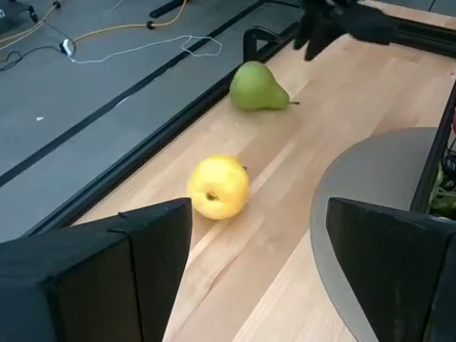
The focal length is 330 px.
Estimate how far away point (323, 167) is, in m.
0.51
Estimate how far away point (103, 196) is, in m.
0.47
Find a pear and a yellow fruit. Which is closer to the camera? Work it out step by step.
Pear: pixel (258, 87), depth ≈ 55.7 cm
Yellow fruit: pixel (218, 186), depth ≈ 40.4 cm
Compare the depths: 40.4 < 55.7
Closer to the camera: yellow fruit
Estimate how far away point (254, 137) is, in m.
0.56
